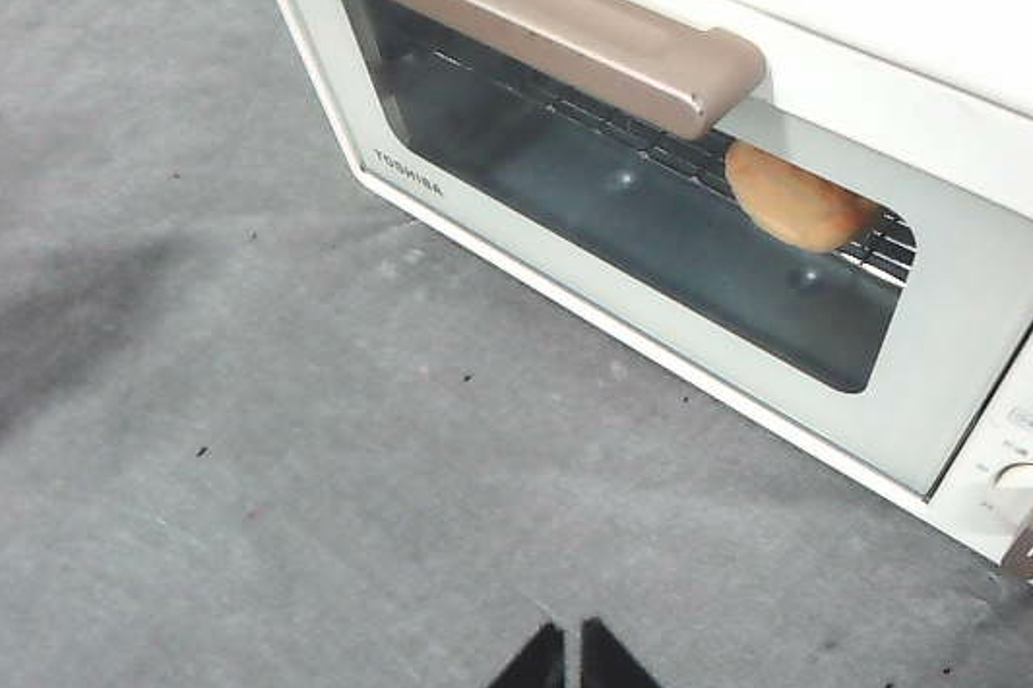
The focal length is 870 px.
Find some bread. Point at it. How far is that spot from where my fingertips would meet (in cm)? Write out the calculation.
Where the fingertips would meet: at (574, 650), depth ≈ 12.3 cm
Bread: at (805, 210), depth ≈ 27.8 cm
Ahead = object depth − fingertip depth = 27.8 − 12.3 = 15.5 cm
Right of the fingertips ≈ 7.4 cm
Down from the fingertips ≈ -10.3 cm
Distance = √(ahead² + right² + down²) = √(15.5² + 7.4² + (-10.3)²) = 20.0 cm
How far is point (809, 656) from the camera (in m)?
0.324
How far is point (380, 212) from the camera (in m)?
0.452
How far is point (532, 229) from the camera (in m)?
0.364
